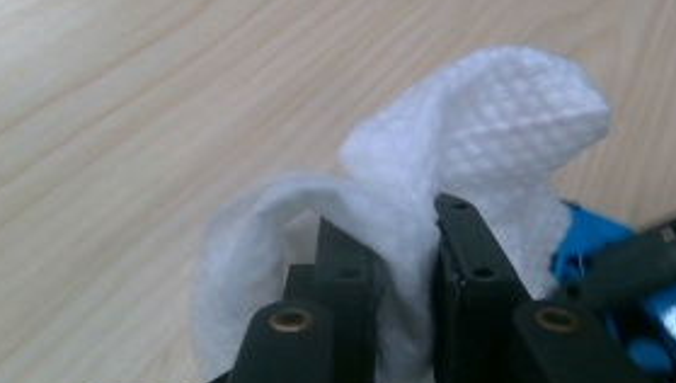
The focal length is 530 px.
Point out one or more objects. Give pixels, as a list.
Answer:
- bunched white wipe (461, 156)

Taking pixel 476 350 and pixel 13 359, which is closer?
pixel 476 350

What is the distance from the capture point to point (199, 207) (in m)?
0.156

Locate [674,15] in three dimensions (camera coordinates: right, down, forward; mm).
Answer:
(162, -85, 251)

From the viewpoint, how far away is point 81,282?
139 mm

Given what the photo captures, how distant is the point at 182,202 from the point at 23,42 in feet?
0.254

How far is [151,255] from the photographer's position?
146mm

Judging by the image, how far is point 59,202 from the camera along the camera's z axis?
0.148m

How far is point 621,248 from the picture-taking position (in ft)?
0.404

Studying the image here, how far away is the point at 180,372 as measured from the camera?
0.437ft

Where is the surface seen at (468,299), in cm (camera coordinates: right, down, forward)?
(1.7, 1.4, 6.7)

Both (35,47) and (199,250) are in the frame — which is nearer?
(199,250)

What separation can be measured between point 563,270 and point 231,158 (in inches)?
4.05

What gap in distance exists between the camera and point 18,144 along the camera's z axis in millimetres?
154

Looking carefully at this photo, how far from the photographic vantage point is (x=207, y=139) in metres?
0.167

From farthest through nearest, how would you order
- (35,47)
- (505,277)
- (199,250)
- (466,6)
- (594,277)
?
(466,6) > (35,47) > (199,250) > (594,277) > (505,277)

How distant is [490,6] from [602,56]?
2.09 inches
